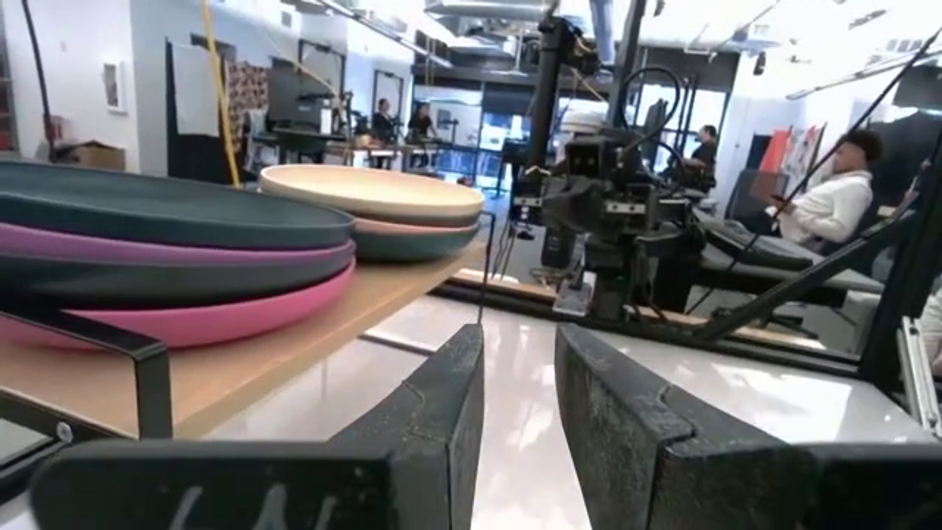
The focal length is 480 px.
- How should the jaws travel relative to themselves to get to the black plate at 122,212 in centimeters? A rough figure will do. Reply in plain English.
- Roughly 14 centimetres left, 2 centimetres up and 7 centimetres forward.
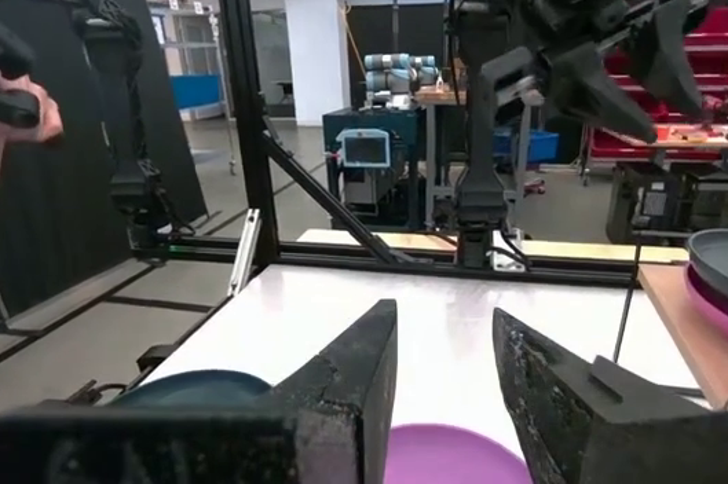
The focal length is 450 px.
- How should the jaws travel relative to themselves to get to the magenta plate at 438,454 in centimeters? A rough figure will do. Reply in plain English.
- Roughly 3 centimetres right, 25 centimetres down and 20 centimetres forward.
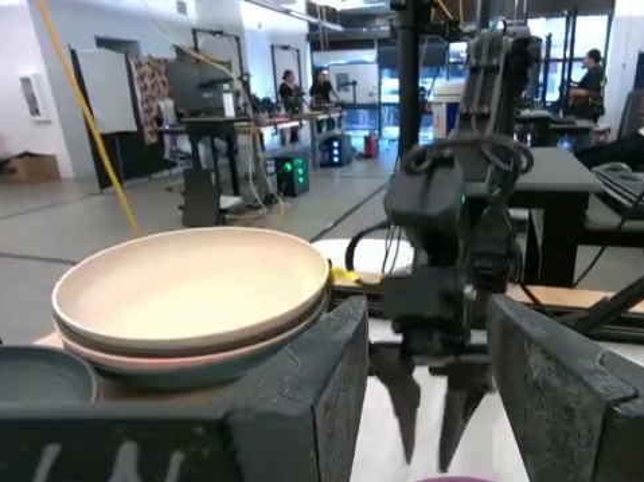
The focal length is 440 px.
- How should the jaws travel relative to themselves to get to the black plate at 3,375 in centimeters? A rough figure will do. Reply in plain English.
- Roughly 26 centimetres left, 12 centimetres down and 13 centimetres forward.
